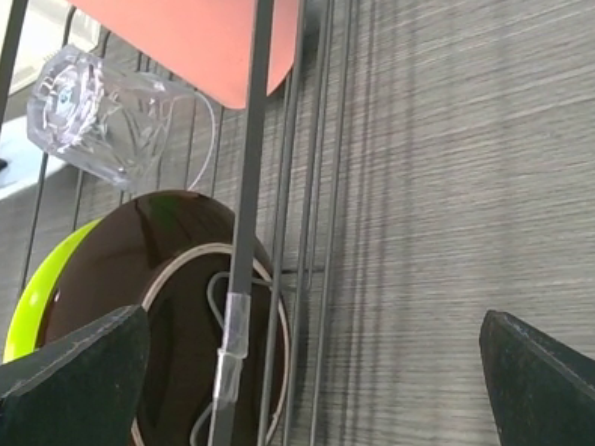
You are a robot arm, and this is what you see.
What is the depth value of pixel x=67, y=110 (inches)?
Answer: 13.8in.
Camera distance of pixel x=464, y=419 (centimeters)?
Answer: 26.3cm.
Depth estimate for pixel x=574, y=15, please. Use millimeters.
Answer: 278mm.
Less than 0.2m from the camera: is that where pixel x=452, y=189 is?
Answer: No.
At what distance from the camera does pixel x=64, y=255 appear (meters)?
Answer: 0.250m.
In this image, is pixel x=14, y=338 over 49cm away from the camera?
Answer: No.
